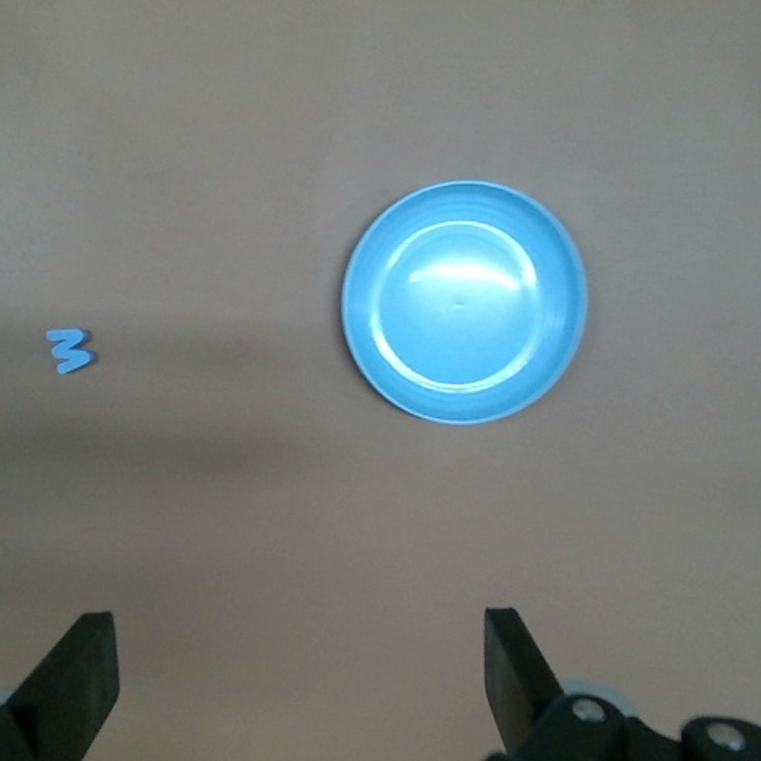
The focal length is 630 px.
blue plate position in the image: column 464, row 302
